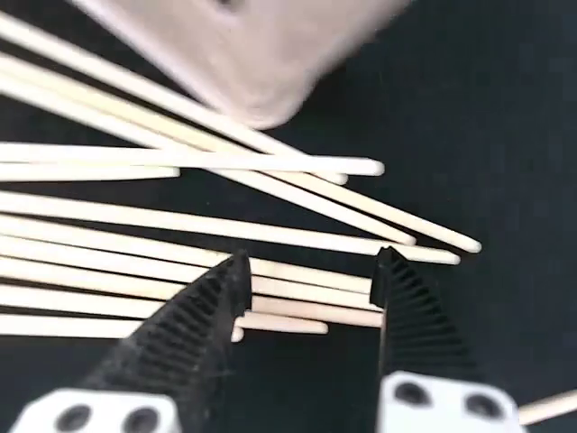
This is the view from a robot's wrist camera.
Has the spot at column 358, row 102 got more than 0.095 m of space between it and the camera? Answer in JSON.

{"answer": true}

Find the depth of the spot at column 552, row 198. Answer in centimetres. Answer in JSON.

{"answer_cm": 19.6}

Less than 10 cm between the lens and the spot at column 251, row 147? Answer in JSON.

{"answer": false}

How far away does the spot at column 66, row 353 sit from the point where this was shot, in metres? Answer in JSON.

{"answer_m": 0.134}

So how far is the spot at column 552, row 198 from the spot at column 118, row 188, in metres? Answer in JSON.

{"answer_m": 0.193}

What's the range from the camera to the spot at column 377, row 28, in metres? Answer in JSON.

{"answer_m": 0.175}

